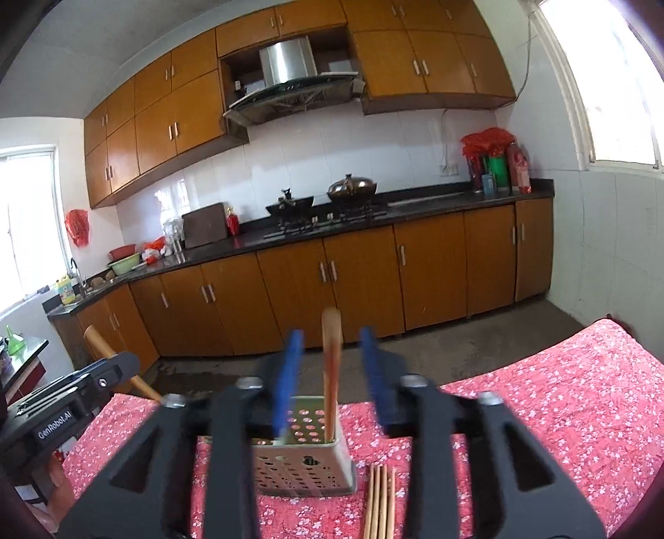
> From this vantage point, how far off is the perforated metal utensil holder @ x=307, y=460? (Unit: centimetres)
19
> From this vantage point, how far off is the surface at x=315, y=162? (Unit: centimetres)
175
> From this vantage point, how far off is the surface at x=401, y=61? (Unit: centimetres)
117
